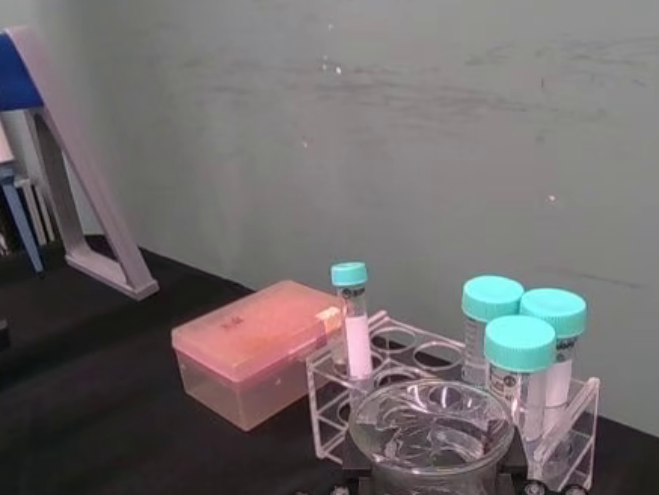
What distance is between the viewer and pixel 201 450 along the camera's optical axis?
0.41 metres

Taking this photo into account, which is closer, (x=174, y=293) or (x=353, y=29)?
(x=174, y=293)

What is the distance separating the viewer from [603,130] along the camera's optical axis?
1.966 feet

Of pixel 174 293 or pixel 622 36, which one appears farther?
pixel 174 293

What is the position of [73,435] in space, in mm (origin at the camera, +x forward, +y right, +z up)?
(445, -182, -134)

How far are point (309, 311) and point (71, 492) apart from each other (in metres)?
0.20

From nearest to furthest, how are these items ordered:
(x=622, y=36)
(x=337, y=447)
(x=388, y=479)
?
(x=388, y=479) → (x=337, y=447) → (x=622, y=36)

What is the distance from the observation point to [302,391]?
452 millimetres

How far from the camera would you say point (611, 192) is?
0.62 metres

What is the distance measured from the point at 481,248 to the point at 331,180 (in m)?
0.27

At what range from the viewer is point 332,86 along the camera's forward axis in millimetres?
844

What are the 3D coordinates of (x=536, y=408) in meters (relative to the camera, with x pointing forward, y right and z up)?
(0.283, 0.101, -0.079)

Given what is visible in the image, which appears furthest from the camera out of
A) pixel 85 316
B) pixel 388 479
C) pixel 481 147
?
pixel 481 147

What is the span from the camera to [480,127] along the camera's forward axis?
0.70 meters

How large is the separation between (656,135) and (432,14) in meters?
0.30

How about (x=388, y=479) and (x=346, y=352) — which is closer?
(x=388, y=479)

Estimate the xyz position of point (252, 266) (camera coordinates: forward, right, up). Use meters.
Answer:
(1.137, -0.142, -0.035)

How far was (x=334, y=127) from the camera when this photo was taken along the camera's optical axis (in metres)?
0.87

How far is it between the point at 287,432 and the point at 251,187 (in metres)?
0.69

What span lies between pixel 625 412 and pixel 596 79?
400 mm

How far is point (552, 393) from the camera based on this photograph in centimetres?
29.9

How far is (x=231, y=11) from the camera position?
3.082ft

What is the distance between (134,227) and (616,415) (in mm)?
1098
